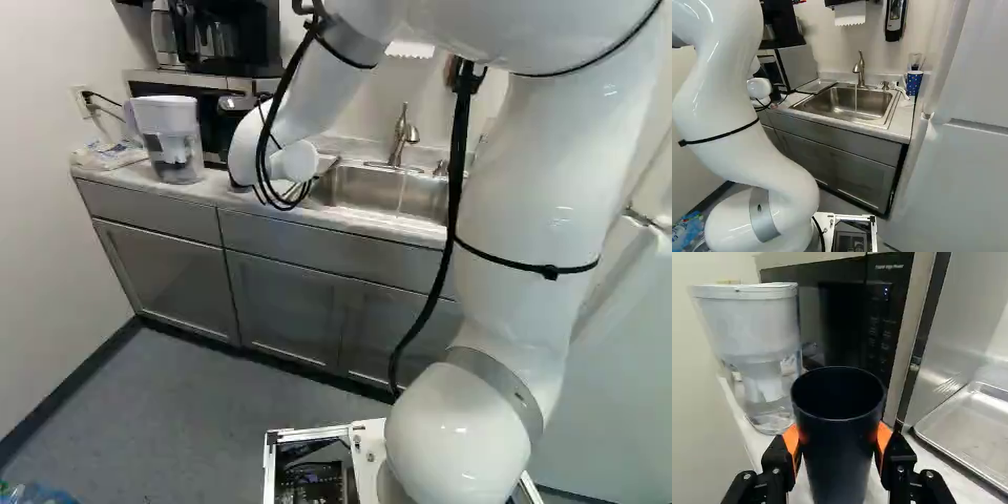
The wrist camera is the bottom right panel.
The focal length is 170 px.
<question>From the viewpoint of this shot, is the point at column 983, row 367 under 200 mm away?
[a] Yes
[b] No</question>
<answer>b</answer>
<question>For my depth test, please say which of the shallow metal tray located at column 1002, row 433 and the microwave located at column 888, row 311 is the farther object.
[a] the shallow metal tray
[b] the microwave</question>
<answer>a</answer>
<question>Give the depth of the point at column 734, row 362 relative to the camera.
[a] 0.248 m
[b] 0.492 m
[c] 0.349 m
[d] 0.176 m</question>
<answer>a</answer>
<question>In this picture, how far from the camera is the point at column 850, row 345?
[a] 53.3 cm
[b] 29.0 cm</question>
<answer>b</answer>
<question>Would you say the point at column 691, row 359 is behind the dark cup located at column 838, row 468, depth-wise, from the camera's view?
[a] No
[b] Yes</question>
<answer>b</answer>
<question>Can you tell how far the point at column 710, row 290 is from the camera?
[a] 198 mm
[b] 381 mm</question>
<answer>a</answer>
